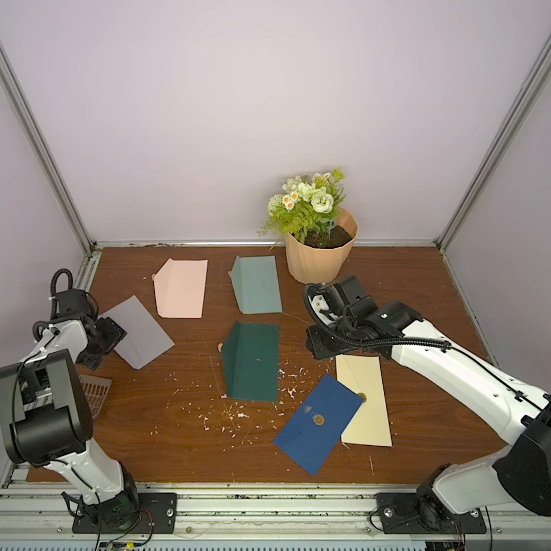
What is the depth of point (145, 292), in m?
1.120
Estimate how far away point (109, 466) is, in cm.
63.8
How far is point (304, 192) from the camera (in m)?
0.895
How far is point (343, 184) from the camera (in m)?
0.964
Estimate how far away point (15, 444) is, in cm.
46.3
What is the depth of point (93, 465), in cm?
56.1
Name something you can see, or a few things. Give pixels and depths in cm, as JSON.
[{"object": "dark green envelope", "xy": [250, 350], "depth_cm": 99.9}, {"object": "mint green envelope", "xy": [256, 279], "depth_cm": 113.6}, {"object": "artificial green flower plant", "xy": [305, 209], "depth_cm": 90.0}]
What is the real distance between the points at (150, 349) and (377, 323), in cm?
63.5
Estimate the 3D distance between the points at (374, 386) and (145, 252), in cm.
82.1
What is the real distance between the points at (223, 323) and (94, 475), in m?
0.533
